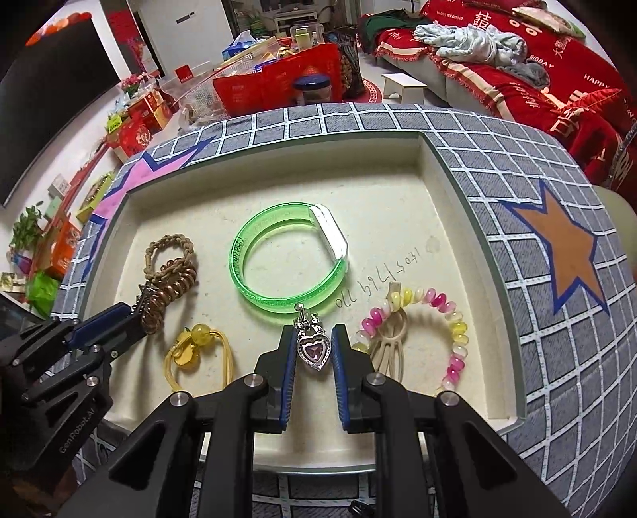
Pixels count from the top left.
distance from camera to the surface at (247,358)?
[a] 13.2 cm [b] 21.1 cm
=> a
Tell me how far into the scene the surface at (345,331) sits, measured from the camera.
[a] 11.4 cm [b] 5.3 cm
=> a
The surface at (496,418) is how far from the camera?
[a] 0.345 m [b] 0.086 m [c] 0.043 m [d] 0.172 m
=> b
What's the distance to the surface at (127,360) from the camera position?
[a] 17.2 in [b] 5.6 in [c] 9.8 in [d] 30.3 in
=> b
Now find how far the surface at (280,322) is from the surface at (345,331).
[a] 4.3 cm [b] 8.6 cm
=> a
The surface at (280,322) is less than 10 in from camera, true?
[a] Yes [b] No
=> a
